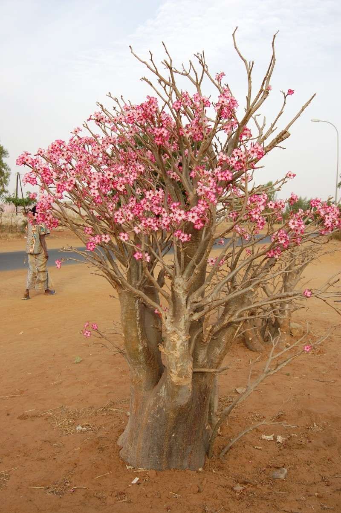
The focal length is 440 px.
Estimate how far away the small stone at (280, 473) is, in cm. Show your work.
Endpoints: (271, 474), (287, 474)
Real size ≈ 13.5 cm
Apparent size = 287 − 271 = 16 px
Distance from the camera = focal length × real size / apparent size = 440 × 13.5 / 16 = 371.2 cm
